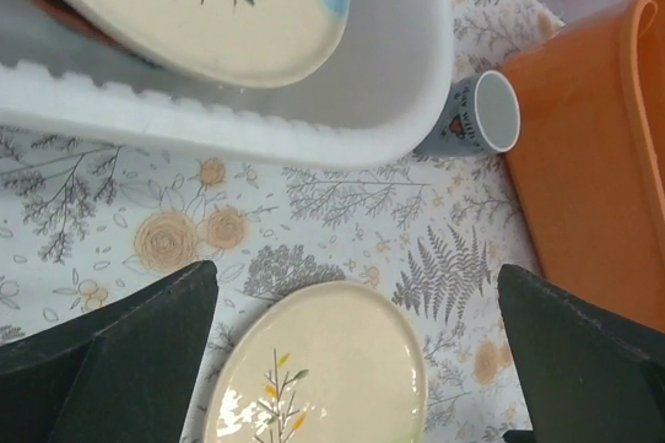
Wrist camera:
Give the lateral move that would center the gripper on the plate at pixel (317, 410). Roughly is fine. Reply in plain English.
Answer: The side offset from the fingertips to the plate at pixel (317, 410) works out to 0.03 metres left.
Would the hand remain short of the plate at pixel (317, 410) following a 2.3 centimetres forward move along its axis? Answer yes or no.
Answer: yes
